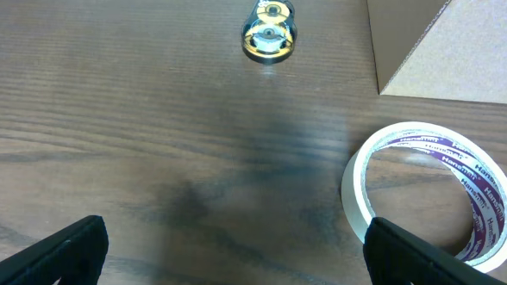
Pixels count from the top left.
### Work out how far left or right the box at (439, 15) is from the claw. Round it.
Maybe 4 in right.

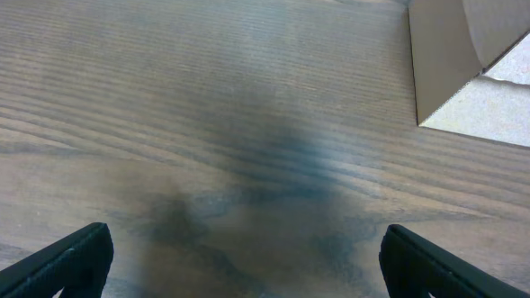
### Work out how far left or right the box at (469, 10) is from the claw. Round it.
Maybe 5 in right.

